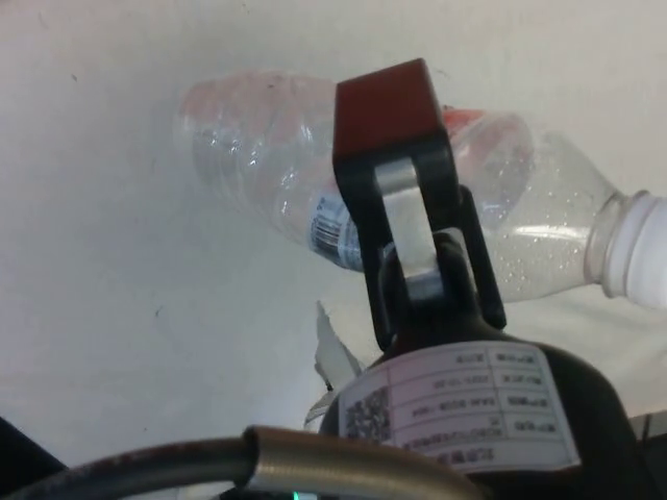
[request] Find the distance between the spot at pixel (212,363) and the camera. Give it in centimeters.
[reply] The spot at pixel (212,363) appears at a camera distance of 68 cm.
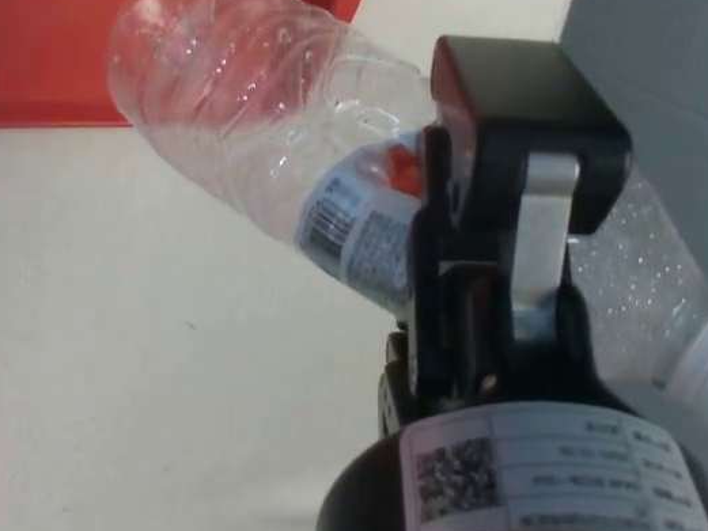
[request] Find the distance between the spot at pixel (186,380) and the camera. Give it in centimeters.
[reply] The spot at pixel (186,380) appears at a camera distance of 59 cm.
